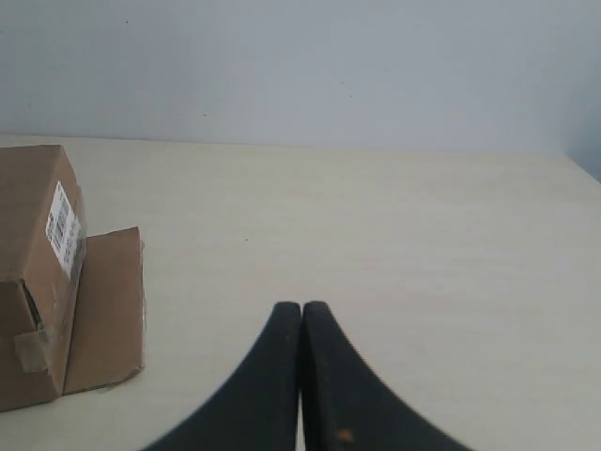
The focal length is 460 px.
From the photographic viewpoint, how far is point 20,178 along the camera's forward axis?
0.353 m

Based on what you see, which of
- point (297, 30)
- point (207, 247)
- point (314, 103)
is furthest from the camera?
point (314, 103)

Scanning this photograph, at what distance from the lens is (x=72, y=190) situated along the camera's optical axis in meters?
0.401

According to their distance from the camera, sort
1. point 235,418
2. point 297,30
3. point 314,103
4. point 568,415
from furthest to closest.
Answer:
1. point 314,103
2. point 297,30
3. point 568,415
4. point 235,418

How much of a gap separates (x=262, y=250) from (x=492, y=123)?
0.419 meters

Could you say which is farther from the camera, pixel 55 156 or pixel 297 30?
pixel 297 30

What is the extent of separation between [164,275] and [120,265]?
0.040 metres

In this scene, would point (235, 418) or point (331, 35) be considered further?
point (331, 35)

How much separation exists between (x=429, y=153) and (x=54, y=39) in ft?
1.764

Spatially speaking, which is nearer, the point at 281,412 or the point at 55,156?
the point at 281,412

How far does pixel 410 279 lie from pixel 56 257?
0.297 metres

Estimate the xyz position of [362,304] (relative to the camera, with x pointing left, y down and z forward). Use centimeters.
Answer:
(-5.6, 8.4, 40.2)

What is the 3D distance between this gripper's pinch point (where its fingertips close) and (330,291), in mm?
299

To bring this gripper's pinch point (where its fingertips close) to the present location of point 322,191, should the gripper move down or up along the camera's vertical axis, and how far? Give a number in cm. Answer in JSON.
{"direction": "up", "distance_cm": 5.3}

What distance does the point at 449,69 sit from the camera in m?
0.635

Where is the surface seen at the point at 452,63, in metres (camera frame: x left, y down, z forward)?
(-0.207, -0.196, 0.629)

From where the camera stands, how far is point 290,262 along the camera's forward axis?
0.449 metres

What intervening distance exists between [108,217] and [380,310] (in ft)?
1.005

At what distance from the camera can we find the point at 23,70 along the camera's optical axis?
63.0 cm

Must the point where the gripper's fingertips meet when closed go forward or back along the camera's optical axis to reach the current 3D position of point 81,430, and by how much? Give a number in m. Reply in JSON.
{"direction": "forward", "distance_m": 0.172}

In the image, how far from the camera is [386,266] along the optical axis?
451mm

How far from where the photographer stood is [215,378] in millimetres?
330

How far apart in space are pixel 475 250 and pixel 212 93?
402mm

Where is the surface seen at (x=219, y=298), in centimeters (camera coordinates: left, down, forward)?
(6.9, 7.8, 40.1)

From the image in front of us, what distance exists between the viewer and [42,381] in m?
0.293

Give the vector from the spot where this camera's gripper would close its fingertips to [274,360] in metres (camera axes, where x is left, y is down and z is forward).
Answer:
(0.004, -0.004, -0.034)

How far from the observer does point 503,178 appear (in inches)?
24.86
